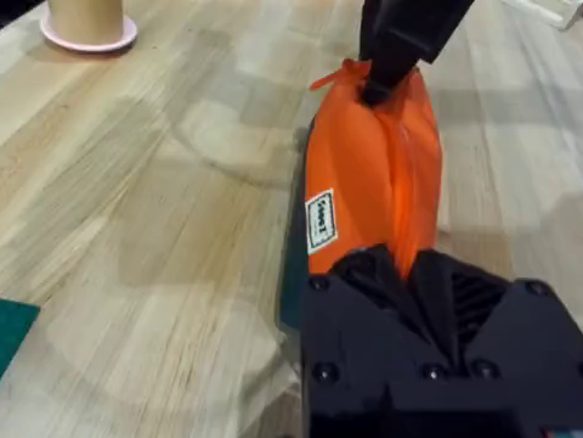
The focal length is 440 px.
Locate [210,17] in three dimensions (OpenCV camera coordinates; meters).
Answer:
(-0.087, -0.216, 0.478)

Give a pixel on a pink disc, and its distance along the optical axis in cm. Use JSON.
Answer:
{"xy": [88, 48], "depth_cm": 37.7}

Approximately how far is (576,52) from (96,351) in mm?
717

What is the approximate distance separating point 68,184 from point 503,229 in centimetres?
31.6

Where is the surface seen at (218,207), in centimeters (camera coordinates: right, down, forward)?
(-5.0, -0.8, 30.0)

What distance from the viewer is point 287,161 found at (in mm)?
347

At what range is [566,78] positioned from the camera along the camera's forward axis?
1.855 feet

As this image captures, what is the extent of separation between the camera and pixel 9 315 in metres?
0.221

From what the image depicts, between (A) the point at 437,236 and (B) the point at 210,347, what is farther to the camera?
(A) the point at 437,236

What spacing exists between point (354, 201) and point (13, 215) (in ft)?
0.657

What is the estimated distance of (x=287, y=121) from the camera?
38.2 cm

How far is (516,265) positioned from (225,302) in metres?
0.213

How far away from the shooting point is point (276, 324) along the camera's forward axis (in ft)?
0.824

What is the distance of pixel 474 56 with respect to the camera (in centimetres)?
55.3

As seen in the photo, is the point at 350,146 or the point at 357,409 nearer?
the point at 357,409

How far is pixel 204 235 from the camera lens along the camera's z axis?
282 millimetres

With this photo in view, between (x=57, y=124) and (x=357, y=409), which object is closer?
(x=357, y=409)

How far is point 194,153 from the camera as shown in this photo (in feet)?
1.084
